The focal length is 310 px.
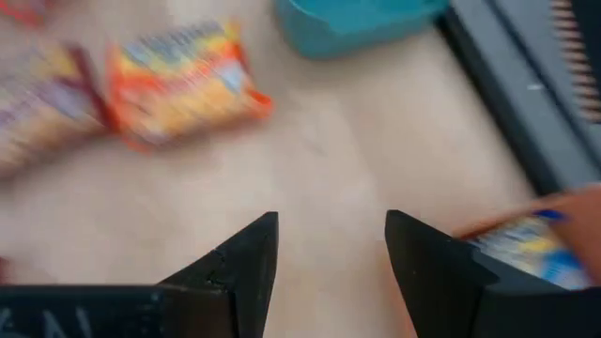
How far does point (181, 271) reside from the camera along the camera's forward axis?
6.3 centimetres

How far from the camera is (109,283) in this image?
0.26 meters

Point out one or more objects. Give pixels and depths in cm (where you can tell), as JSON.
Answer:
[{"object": "teal bin", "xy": [357, 23]}, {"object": "orange packet", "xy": [183, 80], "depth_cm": 29.3}]

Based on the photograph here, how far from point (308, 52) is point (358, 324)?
267mm

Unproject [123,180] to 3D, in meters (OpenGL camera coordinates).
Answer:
(-0.171, -0.010, -0.290)

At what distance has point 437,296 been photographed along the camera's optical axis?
73mm

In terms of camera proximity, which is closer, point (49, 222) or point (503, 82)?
point (49, 222)

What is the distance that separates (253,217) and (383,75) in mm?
212

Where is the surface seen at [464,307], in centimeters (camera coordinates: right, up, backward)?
(3.4, -2.9, -6.3)

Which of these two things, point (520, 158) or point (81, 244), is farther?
point (520, 158)

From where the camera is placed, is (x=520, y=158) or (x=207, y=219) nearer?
(x=207, y=219)

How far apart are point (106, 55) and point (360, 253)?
1.107 feet

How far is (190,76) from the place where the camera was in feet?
0.96

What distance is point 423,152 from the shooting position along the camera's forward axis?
317 millimetres

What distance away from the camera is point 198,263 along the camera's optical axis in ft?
0.22

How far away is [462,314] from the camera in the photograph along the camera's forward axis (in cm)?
6.4

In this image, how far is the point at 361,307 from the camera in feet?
0.88

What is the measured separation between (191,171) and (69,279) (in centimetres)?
13.7
